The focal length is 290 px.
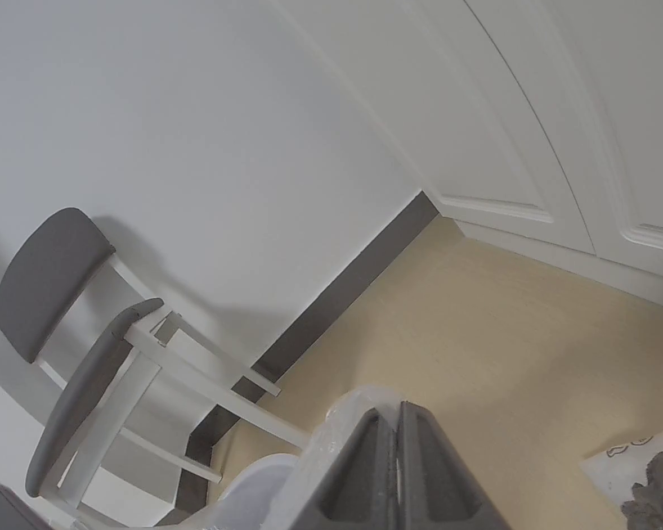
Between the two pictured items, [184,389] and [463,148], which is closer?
[463,148]

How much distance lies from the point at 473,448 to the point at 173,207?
32.78 inches

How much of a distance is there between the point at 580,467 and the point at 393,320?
493 mm

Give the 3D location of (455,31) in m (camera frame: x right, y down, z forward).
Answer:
(0.104, -0.218, 0.204)

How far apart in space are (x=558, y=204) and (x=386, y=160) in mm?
588

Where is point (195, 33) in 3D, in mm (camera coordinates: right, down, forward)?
(-387, -590, 614)

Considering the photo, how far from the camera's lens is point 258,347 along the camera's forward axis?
87.8 cm

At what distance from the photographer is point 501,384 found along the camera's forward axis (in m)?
0.353

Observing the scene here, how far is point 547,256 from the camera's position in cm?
39.8

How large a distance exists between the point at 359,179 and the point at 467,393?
61.8 cm

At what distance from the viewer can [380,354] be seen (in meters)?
0.624

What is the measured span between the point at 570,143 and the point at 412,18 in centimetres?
20.3

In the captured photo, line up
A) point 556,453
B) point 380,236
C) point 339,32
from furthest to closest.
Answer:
point 380,236 > point 339,32 > point 556,453

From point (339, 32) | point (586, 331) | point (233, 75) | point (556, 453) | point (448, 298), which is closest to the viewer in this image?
point (556, 453)

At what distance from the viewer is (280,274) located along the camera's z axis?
83.5 cm

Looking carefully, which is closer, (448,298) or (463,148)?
(463,148)

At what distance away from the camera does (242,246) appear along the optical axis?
79.4 centimetres

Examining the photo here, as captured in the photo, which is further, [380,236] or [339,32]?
[380,236]

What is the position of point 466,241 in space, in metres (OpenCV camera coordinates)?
(0.330, -0.057, 0.657)

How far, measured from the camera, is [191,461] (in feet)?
2.384

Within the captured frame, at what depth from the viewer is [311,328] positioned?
2.915 feet

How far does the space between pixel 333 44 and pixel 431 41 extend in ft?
0.746

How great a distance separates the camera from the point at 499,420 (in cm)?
31.9
